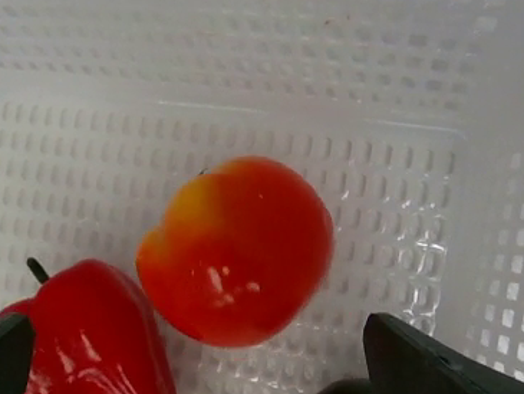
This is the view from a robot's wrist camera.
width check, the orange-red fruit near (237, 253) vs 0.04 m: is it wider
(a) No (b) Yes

b

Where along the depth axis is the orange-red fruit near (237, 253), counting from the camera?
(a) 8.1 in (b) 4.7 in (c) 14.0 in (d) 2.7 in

a

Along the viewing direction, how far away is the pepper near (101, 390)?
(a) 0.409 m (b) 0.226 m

b

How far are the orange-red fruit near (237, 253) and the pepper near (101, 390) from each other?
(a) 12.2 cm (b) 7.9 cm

b

